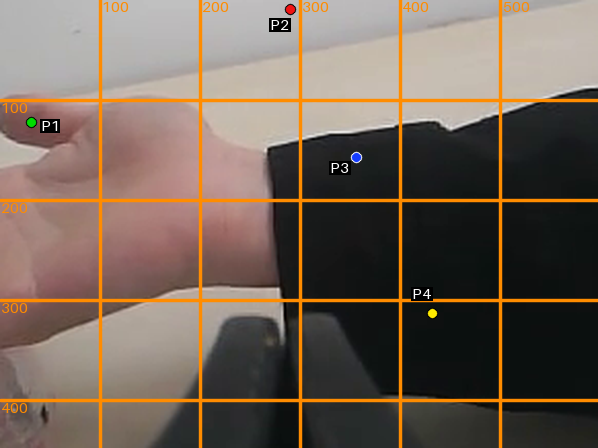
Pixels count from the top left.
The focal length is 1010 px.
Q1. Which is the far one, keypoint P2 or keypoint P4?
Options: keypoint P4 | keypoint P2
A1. keypoint P2

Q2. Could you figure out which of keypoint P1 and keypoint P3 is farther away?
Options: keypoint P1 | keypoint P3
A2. keypoint P1

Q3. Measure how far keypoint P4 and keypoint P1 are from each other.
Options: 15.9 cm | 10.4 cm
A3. 15.9 cm

